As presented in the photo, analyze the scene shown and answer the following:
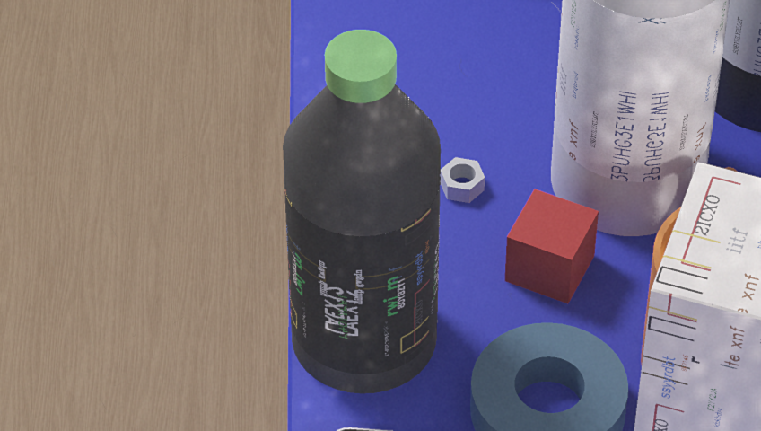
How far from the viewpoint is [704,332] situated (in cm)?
101.7

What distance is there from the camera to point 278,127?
2.306m

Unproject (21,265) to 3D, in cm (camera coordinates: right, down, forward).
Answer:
(-29.8, 4.1, 220.7)

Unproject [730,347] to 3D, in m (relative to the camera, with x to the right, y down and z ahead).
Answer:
(0.134, 0.051, 1.018)

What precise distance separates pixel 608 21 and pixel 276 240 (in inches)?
41.76

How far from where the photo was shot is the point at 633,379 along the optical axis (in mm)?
1234

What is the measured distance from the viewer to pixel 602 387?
1.207 meters

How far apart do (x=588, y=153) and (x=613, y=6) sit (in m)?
0.102

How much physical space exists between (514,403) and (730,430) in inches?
6.48

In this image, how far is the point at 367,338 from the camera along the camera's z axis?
1.197 meters

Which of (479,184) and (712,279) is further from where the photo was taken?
(479,184)

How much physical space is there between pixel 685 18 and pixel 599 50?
0.148ft

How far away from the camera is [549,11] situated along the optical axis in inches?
54.70

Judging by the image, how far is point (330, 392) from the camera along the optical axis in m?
1.229

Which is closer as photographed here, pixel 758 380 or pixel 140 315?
pixel 758 380

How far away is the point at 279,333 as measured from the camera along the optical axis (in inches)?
85.01

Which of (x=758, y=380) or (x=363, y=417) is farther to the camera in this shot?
(x=363, y=417)
